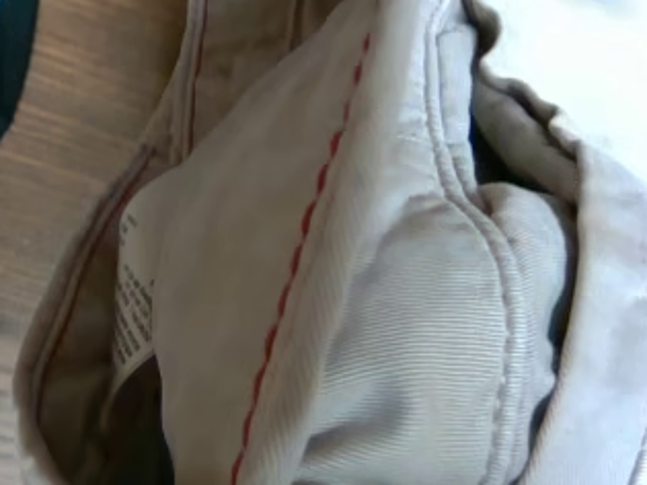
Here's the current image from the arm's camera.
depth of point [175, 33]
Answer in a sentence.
Point [175, 33] has a depth from the camera of 0.234 meters.
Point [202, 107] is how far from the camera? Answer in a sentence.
From where the picture was taken, point [202, 107] is about 0.233 meters away.
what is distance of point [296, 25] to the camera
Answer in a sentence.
Relative to the camera, point [296, 25] sits at a depth of 0.231 meters.
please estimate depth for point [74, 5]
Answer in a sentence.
The depth of point [74, 5] is 0.226 meters.
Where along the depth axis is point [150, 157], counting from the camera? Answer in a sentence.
The camera sees point [150, 157] at a depth of 0.239 meters.
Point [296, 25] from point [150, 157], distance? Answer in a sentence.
The Euclidean distance from point [296, 25] to point [150, 157] measures 0.070 meters.
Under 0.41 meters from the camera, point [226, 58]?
Yes
